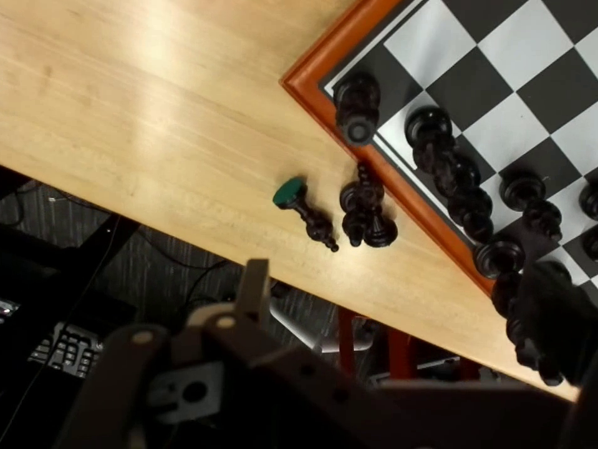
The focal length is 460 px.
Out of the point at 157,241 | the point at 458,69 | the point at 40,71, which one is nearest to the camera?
the point at 458,69

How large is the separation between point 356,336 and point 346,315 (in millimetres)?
138

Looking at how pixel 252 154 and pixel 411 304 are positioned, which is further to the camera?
pixel 411 304

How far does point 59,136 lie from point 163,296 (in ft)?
4.724

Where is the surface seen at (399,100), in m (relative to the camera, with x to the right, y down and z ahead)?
(0.066, -0.081, 0.297)

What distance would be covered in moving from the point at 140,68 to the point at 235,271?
1.320 meters

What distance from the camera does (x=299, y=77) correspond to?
0.304 m

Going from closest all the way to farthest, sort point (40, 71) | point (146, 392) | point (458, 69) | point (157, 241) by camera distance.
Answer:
point (146, 392) → point (458, 69) → point (40, 71) → point (157, 241)

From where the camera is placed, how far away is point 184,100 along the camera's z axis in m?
0.338

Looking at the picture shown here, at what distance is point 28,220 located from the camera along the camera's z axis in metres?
1.660

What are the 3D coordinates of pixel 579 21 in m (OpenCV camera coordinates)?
(0.162, -0.117, 0.260)

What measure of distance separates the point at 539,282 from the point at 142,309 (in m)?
1.799

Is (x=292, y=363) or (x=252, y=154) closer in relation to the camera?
(x=292, y=363)

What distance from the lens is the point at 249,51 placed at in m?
0.314

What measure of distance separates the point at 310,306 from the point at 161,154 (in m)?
1.287

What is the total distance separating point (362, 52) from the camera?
28.8cm

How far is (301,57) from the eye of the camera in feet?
1.012

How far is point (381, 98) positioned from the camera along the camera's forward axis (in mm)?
298

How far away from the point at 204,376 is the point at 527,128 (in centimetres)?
26.8

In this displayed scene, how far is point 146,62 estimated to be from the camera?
32.9 centimetres

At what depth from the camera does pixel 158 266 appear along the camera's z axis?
166.0cm

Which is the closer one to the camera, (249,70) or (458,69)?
(458,69)

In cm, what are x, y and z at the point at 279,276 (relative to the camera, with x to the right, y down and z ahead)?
(-1.7, 4.6, 40.4)
